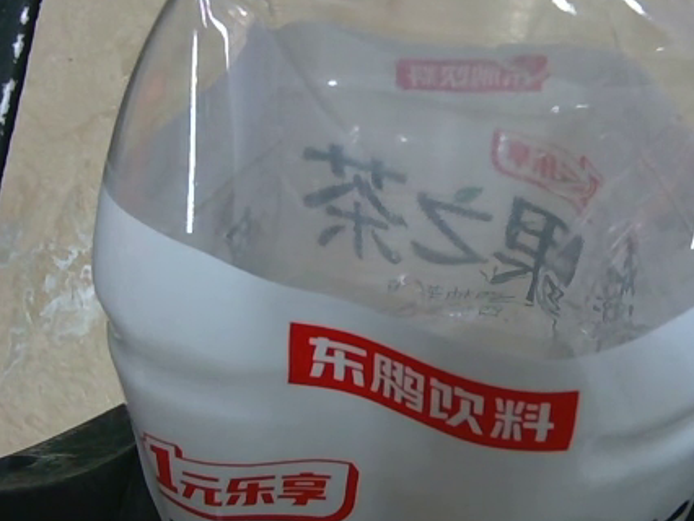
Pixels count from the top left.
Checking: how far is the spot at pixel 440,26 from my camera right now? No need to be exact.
0.27 m
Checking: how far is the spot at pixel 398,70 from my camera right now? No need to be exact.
0.27 m
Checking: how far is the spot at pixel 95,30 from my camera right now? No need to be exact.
0.28 m
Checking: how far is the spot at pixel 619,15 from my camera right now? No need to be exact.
0.27 m
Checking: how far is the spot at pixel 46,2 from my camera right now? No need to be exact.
0.28 m
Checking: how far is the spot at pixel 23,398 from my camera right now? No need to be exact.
0.27 m
